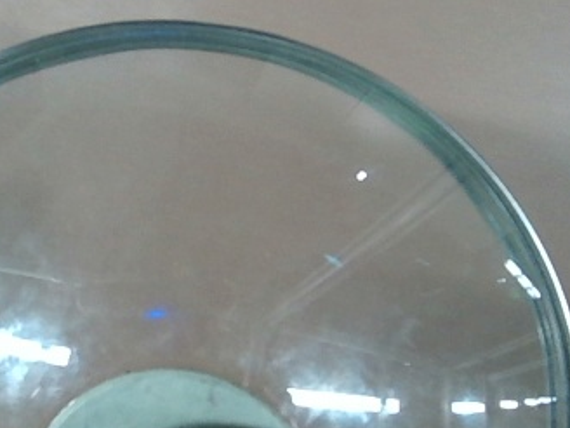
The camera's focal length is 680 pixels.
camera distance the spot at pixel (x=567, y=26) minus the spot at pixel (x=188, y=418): 25.7 cm
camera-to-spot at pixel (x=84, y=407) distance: 14.8 cm
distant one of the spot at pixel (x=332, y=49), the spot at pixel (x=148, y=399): The spot at pixel (x=332, y=49)
